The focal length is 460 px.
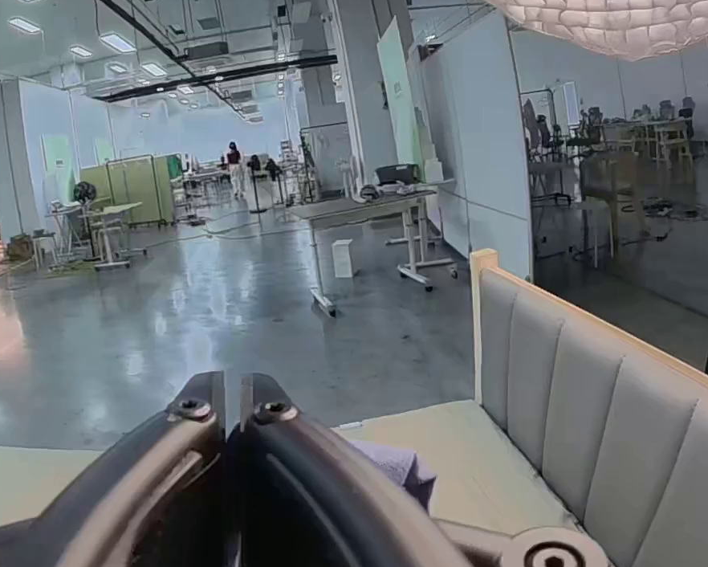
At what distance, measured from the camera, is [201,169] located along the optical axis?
6.24m

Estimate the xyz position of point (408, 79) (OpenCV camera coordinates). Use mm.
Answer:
(534, -1704, 3654)

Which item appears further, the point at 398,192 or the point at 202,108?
the point at 202,108

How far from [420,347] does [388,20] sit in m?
4.62

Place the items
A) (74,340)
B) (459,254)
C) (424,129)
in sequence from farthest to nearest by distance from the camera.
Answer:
(459,254) → (424,129) → (74,340)

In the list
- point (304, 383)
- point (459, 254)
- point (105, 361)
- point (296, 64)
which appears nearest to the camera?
point (304, 383)

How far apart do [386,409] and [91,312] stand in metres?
2.92

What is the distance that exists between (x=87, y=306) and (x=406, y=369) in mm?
3057

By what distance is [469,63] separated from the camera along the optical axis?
2.85m

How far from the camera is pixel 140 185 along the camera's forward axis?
5.96 m

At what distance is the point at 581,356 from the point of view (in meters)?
0.71

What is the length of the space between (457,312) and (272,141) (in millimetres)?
4558

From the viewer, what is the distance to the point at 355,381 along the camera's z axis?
230.4 centimetres

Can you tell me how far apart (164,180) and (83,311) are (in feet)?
9.88

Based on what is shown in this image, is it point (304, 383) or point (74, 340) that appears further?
point (74, 340)

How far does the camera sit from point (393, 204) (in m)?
3.26

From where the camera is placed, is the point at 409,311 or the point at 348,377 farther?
the point at 409,311

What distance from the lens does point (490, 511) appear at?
81.1cm

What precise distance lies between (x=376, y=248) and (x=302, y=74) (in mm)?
3282

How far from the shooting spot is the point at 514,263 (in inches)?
115.15

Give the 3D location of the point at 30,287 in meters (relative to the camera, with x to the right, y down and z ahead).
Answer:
(-3.698, 0.202, 4.406)

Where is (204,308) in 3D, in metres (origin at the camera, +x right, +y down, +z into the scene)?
(-1.195, 0.228, 3.573)

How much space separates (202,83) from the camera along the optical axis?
600.0cm
